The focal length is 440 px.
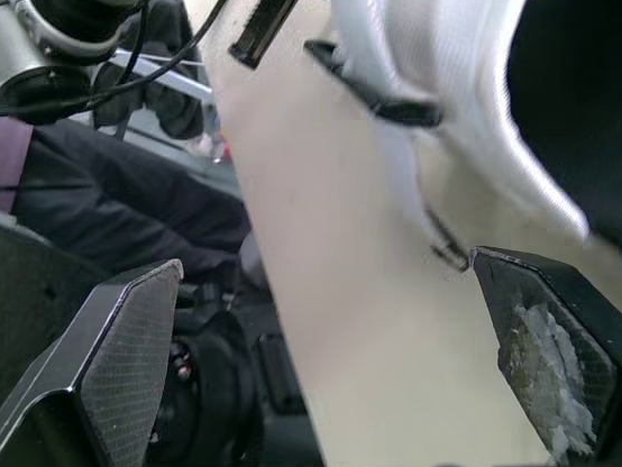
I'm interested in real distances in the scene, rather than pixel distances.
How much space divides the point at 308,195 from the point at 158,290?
0.423 feet

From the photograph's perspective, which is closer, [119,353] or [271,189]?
[119,353]

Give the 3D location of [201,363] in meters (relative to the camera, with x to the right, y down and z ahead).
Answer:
(-0.074, 0.087, 0.294)

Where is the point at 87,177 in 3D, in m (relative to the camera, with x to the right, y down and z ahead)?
(-0.425, -0.105, 0.816)

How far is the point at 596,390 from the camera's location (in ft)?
0.210

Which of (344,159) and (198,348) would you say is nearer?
(344,159)

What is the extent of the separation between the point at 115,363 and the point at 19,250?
0.657 feet

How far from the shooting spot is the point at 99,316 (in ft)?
0.234

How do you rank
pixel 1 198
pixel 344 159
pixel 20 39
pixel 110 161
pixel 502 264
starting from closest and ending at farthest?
pixel 502 264, pixel 344 159, pixel 20 39, pixel 1 198, pixel 110 161

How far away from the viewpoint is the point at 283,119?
0.238 metres

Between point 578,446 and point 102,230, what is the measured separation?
0.820 metres

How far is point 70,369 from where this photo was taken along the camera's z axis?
6.1 cm

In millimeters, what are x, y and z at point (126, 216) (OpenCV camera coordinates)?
(-350, -33, 821)

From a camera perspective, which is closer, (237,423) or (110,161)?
(237,423)

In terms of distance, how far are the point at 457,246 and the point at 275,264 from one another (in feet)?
0.337

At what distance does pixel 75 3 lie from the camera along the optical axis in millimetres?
245

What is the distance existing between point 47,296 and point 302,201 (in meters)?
0.140

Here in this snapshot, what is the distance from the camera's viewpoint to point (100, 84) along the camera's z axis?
1.170 ft

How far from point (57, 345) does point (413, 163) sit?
96 millimetres

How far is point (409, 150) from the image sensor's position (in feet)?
0.397

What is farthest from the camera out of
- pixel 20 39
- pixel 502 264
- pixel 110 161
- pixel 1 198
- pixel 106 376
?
pixel 110 161

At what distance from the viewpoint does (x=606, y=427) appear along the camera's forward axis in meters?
0.063

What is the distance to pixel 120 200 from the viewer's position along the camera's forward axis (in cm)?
91.6
